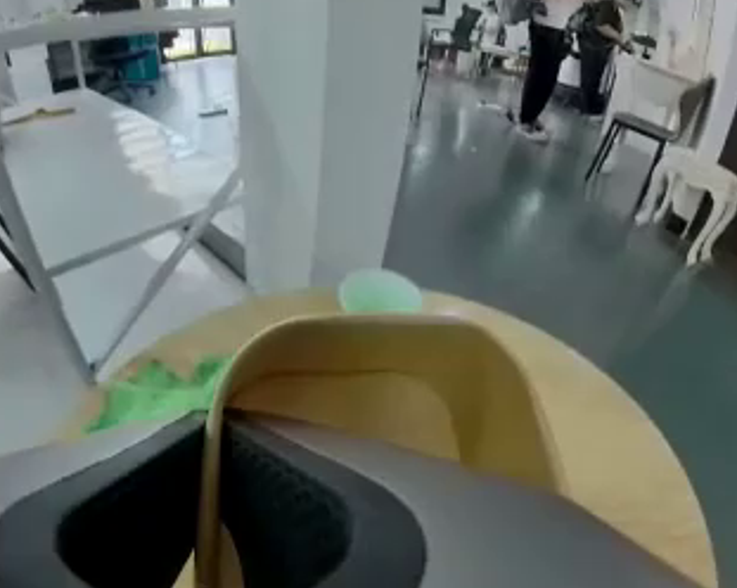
the surface at [20, 413] / the surface at [524, 205] distance:
226.5 cm.
the surface at [95, 228] depth:
58.5 cm.
farther item, the surface at [344, 15] vs the surface at [131, 401]:
The surface at [344, 15].
Euclidean the surface at [124, 164]–the surface at [95, 228]:
32.9 cm.
the surface at [20, 413] depth value:
75.4 cm.
